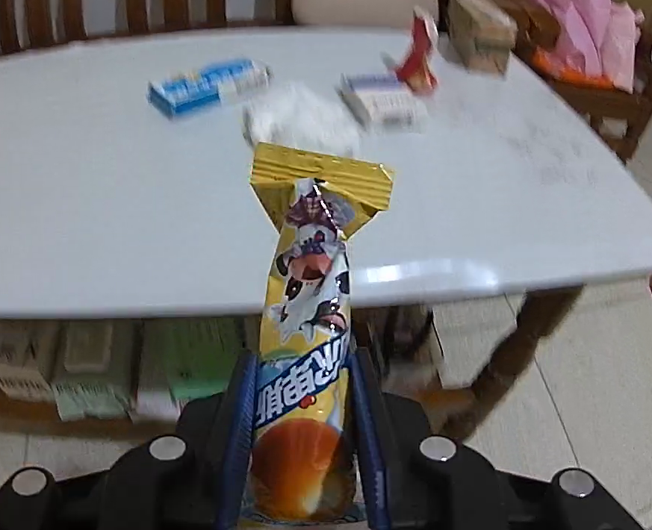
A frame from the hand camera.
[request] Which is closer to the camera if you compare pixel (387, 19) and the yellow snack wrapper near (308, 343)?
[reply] The yellow snack wrapper near (308, 343).
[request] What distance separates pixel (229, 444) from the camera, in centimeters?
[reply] 8.1 cm.
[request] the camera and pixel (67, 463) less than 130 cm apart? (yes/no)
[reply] Yes.
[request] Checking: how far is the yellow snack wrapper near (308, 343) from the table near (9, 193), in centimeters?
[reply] 35.2 cm.
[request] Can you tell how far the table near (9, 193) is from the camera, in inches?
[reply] 12.6 in.
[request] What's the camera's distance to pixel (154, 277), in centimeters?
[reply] 27.9 cm.
